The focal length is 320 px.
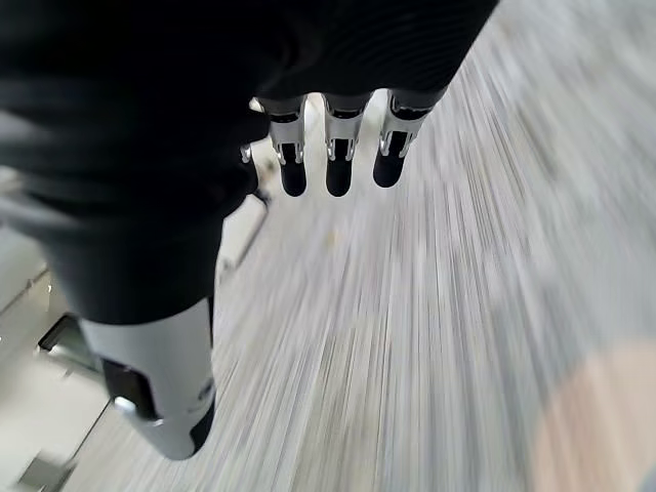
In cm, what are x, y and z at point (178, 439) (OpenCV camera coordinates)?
(-3.6, 4.8, 8.8)

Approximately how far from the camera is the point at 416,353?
747mm

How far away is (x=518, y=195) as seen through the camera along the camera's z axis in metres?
0.780

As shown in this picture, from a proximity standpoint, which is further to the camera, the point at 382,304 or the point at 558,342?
the point at 382,304

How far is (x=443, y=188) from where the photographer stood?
3.483 feet

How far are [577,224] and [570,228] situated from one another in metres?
0.012

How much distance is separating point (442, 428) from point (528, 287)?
1.034ft

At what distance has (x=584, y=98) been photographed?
76.9 cm

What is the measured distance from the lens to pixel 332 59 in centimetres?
5.8

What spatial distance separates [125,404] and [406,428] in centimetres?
70.3

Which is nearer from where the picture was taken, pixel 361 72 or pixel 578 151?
pixel 361 72

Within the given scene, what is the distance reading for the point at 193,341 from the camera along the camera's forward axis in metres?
0.069

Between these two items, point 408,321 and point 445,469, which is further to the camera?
point 408,321

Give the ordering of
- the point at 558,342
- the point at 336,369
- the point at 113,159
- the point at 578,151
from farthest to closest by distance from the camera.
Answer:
the point at 336,369
the point at 578,151
the point at 558,342
the point at 113,159

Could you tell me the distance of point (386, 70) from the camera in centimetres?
6.2

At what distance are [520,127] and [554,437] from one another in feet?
2.674

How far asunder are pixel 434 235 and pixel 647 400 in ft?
2.023

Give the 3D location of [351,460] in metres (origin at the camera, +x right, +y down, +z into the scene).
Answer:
(0.089, 0.448, 0.727)

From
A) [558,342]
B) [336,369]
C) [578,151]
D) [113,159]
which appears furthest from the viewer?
[336,369]

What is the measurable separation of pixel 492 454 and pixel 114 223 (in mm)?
631

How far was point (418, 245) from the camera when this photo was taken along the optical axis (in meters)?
0.986

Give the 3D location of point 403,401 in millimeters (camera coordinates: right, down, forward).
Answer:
(200, 304, 703)

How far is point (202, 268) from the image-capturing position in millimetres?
61
